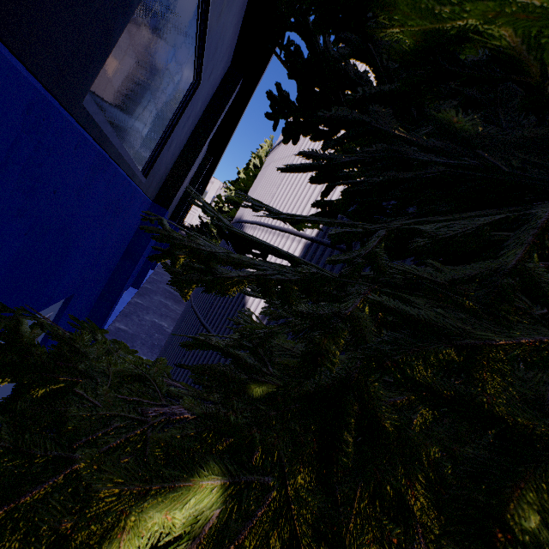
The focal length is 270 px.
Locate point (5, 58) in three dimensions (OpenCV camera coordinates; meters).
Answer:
(-1.49, -1.19, 1.52)

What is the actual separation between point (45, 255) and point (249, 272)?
2678 millimetres

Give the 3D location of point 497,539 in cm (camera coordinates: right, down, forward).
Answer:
(56, 66, 68)

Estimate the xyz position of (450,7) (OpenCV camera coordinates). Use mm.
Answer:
(464, -703, 723)

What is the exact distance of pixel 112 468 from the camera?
1148 mm

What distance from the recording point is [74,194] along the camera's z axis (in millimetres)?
3188

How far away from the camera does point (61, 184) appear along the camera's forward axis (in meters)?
2.80

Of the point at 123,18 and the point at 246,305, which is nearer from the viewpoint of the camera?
the point at 123,18

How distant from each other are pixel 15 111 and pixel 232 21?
612 cm

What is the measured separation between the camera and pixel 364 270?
5.08 metres

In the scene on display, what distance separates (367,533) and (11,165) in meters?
3.21

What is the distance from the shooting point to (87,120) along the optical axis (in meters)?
2.62

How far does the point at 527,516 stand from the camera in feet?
2.43

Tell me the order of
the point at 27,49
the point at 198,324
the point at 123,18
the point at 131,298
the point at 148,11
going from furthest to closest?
the point at 131,298, the point at 198,324, the point at 148,11, the point at 123,18, the point at 27,49

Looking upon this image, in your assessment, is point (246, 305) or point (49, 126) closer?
point (49, 126)

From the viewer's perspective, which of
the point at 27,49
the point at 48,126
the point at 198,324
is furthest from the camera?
the point at 198,324

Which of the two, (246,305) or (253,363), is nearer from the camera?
(253,363)

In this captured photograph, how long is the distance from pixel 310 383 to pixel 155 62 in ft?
14.7

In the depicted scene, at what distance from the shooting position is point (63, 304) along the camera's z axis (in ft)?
18.2

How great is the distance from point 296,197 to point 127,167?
3.73m

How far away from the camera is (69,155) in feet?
8.69

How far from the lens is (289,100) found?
2660 mm

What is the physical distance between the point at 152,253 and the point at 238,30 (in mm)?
13774
